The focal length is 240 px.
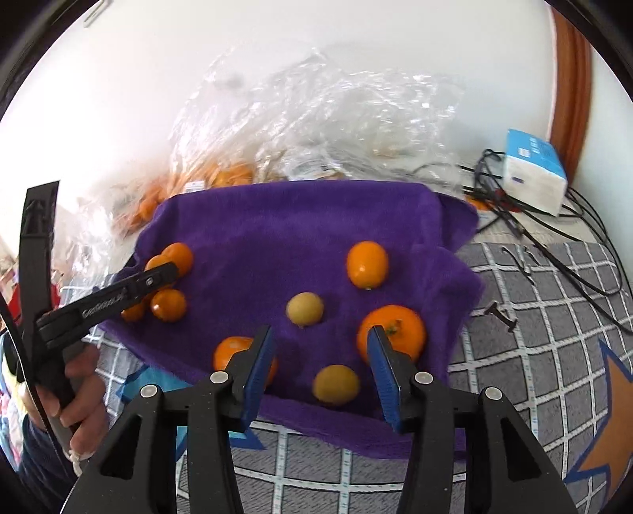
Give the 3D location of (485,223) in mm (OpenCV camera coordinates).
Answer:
(170, -48, 209)

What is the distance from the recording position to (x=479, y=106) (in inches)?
10.12

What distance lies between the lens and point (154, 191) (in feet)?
1.131

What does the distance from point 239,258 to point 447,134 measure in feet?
0.947

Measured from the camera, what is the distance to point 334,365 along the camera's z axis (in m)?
0.137

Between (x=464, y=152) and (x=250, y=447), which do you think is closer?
(x=250, y=447)

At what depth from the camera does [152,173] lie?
0.395 metres

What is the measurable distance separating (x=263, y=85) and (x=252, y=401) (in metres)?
0.356

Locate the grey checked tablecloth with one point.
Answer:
(533, 336)

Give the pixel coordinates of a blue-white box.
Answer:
(533, 169)

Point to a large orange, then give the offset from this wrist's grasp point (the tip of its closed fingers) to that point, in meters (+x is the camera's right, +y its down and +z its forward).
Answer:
(395, 328), offset (0.039, -0.004, -0.004)

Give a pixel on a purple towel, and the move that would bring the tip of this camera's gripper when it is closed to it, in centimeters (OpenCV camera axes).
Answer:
[276, 229], offset (-4.7, -7.8, 12.0)

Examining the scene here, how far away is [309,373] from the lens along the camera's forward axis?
0.500 feet

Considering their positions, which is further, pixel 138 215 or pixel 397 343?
pixel 138 215

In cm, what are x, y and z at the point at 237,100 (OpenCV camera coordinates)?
(-11.6, -23.5, 26.6)

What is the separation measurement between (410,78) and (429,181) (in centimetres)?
12.1

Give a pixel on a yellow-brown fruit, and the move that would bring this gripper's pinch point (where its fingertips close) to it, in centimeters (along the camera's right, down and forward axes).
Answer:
[304, 308], offset (-1.2, -0.9, 3.7)

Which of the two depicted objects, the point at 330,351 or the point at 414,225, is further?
the point at 414,225

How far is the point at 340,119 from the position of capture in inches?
10.26

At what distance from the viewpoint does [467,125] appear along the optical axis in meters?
0.287

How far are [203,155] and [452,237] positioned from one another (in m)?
0.355

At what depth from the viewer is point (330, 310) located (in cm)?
18.0
